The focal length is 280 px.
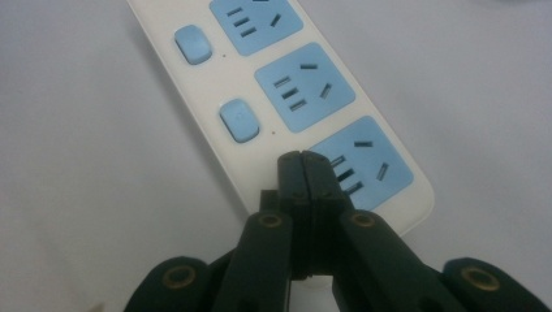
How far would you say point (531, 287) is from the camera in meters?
0.14

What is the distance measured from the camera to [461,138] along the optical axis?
15.5cm

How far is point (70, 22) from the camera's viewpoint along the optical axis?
0.16 metres

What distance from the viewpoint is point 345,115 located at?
12.2cm

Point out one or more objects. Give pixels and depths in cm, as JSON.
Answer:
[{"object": "switch", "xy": [240, 120], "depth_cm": 11.8}]

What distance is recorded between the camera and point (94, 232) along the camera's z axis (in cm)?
13.3

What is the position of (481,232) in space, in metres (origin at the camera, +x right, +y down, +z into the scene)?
(0.105, 0.039, 0.143)

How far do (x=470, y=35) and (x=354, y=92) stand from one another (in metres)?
0.11

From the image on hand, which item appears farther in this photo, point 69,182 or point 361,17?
point 361,17

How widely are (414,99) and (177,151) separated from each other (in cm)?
13.3

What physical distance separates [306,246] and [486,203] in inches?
4.80

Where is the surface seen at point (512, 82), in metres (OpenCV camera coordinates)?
(0.140, -0.043, 0.165)

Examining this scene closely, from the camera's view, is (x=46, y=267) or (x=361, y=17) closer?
(x=46, y=267)

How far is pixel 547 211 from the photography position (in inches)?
5.80

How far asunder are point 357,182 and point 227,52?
8.0cm

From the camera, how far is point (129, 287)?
5.04 inches

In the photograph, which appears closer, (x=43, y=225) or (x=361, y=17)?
(x=43, y=225)

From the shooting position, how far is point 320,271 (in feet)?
0.27
